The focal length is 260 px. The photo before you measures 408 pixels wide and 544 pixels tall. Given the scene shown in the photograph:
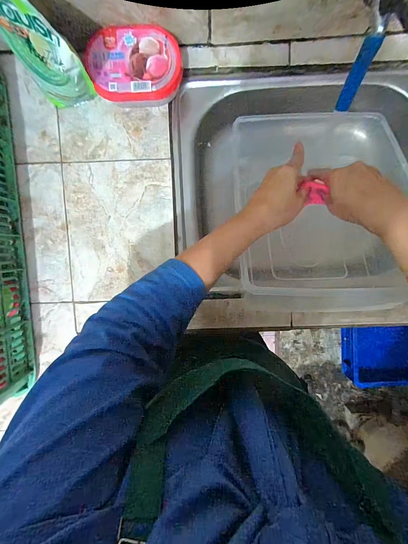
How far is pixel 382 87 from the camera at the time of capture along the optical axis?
1.593ft

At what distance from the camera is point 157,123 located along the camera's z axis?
1.480 ft

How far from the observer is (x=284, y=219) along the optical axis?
36.3cm

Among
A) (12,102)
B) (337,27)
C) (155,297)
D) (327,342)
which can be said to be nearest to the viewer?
(155,297)

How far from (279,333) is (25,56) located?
1179 mm

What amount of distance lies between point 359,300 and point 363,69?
345 mm

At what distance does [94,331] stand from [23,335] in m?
0.305

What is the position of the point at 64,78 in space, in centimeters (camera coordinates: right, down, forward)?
(-19.7, -27.3, 37.0)

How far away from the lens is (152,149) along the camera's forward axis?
460mm

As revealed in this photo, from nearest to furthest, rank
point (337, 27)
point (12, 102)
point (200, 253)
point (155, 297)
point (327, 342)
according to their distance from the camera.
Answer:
point (155, 297)
point (200, 253)
point (337, 27)
point (12, 102)
point (327, 342)

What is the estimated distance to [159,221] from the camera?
0.473 meters

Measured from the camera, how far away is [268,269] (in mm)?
512

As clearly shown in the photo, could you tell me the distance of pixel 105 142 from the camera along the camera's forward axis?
459 millimetres

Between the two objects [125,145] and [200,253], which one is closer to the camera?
[200,253]

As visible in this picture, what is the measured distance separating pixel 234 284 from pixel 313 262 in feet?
0.531

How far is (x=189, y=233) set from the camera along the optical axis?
0.493 m

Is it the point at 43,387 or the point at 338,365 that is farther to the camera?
the point at 338,365

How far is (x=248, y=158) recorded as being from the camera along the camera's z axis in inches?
22.28

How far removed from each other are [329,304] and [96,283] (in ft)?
1.415

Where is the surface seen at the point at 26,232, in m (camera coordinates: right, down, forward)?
(-0.320, -0.071, 0.473)

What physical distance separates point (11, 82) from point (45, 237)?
10.49 inches

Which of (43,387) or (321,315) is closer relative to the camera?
(43,387)

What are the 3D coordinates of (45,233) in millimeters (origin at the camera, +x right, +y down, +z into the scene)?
(-287, -70, 476)
